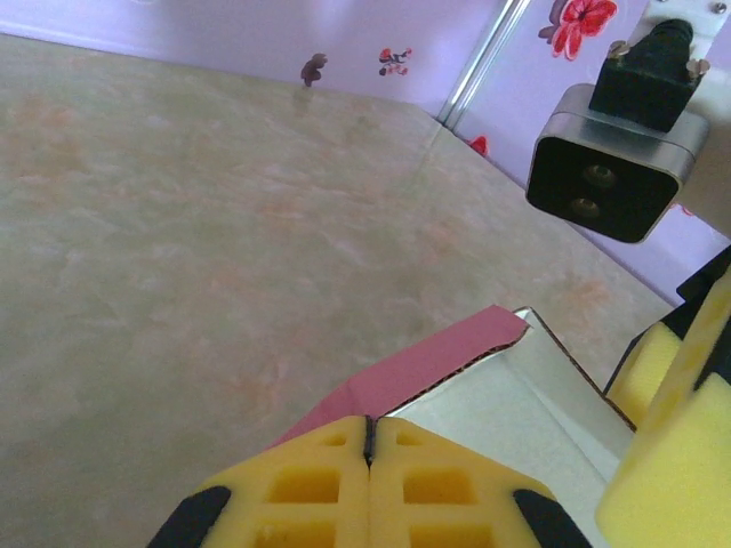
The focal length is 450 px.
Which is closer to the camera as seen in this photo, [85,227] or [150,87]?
[85,227]

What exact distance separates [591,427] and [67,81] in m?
0.398

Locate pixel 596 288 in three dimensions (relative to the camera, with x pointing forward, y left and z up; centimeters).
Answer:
(47.2, -24.5, -1.6)

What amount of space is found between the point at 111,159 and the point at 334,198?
0.163 metres

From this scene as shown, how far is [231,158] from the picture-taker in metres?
0.349

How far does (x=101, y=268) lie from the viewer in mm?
218

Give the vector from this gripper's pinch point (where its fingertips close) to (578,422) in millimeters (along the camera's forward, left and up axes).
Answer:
(19, -53, -8)

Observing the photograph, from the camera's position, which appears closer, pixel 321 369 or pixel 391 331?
pixel 321 369

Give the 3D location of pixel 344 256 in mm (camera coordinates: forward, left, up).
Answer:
(316, 15, 12)

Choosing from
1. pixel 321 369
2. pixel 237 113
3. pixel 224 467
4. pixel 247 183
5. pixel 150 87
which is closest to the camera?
pixel 224 467

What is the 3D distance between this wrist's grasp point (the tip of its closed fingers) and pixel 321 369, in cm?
13.9

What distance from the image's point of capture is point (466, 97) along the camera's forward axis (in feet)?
2.501

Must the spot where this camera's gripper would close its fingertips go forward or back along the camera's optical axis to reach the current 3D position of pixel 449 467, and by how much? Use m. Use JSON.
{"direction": "back", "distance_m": 0.026}

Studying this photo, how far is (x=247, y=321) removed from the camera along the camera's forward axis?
0.764 ft

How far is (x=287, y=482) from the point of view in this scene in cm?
7.0

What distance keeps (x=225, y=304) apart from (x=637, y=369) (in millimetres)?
186

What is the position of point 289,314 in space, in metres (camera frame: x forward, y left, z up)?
(0.250, 0.042, -0.023)

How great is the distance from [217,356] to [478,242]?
0.291m

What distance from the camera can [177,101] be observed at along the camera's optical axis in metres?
0.382

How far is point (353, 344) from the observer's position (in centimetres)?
25.4

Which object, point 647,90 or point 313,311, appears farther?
point 313,311

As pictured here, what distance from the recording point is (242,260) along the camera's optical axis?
10.48 inches

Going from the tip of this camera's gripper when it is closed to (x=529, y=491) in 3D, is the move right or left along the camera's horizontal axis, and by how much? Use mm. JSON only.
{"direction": "right", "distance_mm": 22}

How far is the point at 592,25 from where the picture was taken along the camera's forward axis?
63.0 centimetres

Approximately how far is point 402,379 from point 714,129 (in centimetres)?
10.8

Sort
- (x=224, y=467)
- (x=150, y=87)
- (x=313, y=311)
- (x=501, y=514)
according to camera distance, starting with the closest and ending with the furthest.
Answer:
1. (x=501, y=514)
2. (x=224, y=467)
3. (x=313, y=311)
4. (x=150, y=87)

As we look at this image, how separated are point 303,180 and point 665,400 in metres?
0.320
